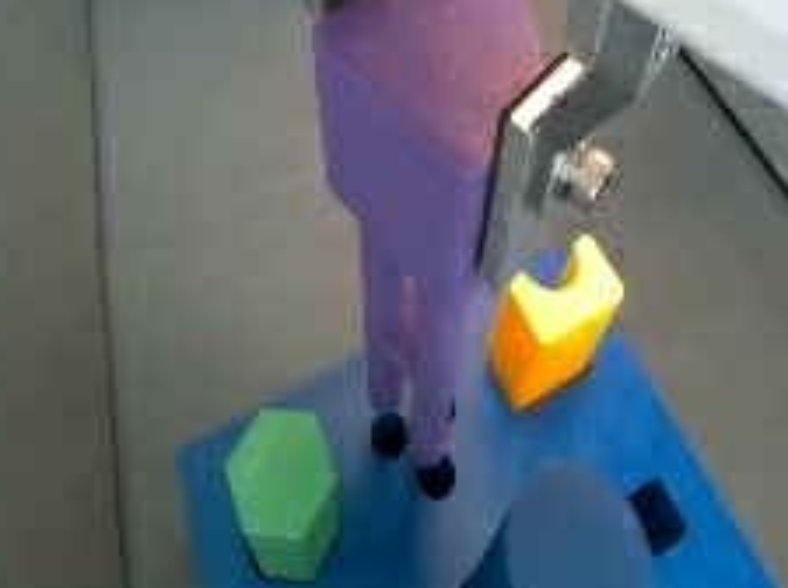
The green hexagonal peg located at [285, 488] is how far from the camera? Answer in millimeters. 203 mm.
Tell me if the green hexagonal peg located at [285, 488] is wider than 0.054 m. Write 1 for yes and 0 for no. 0
